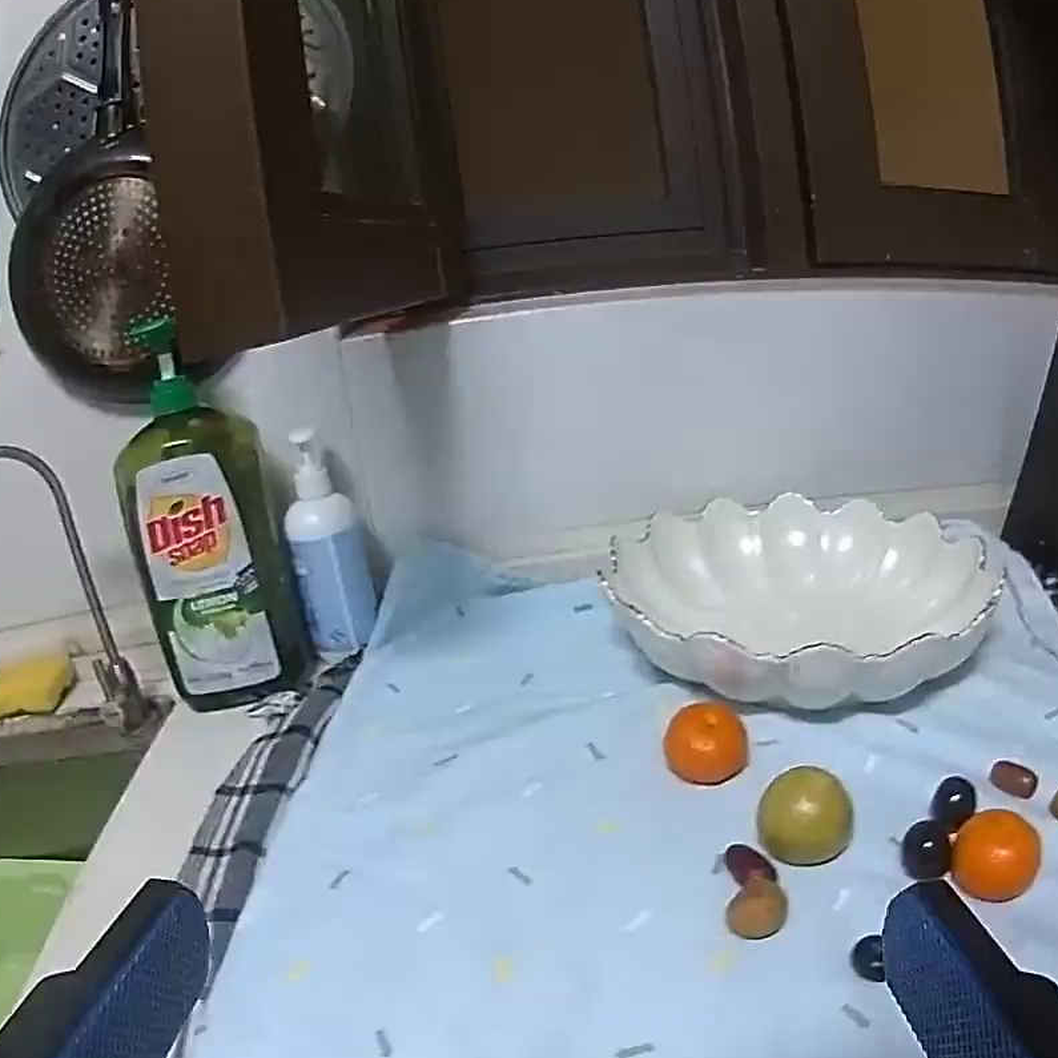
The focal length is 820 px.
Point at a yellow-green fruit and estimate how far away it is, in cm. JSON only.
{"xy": [803, 819], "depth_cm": 36.6}
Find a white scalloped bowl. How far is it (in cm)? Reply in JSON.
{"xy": [788, 603], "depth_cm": 62.4}
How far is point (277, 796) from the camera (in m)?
0.48
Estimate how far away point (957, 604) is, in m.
0.53
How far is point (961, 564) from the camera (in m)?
0.55
